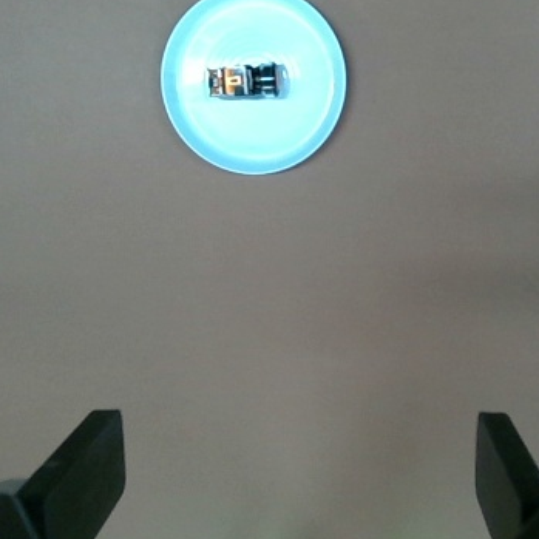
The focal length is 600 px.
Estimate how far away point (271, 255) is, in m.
0.641
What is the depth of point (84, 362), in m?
0.674
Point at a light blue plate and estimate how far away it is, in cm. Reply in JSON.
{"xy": [246, 25], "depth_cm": 59.4}
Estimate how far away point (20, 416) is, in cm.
69.0
